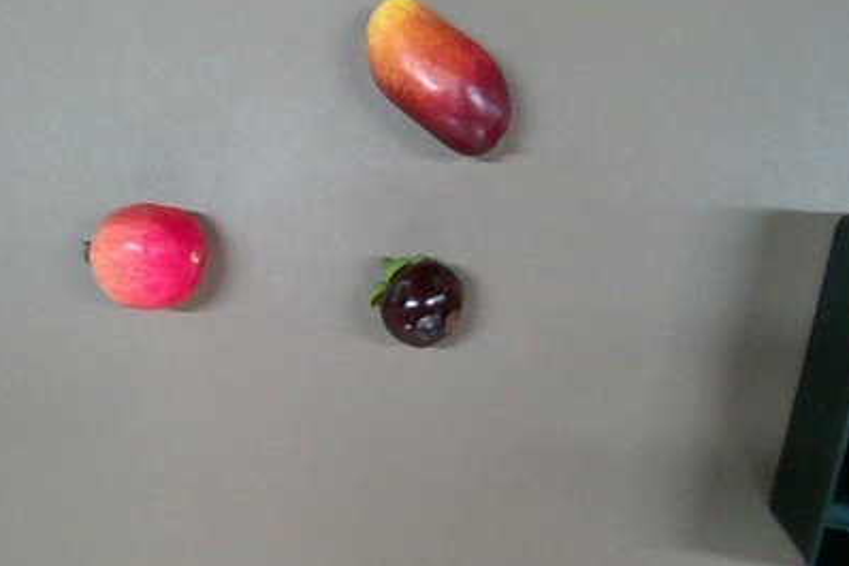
1. Suppose the red-and-yellow mango-like fruit at pixel (438, 73) stays put and the smooth pinkish-red round fruit at pixel (150, 257) is blown away from it. Would the smooth pinkish-red round fruit at pixel (150, 257) drift to the right in the photo?
no
2. If the picture stays fixed, which way must the frame move to put the box at pixel (828, 402) in the centre, left or right?
right
3. If this photo were cropped to just its right half, would most of the box at pixel (828, 402) survive the crop?
yes
4. If a strip of tape covers one side edge of the picture far enough to hide the smooth pinkish-red round fruit at pixel (150, 257) but not the small dark purple fruit at pixel (423, 304), which edge is it on: left or right?
left
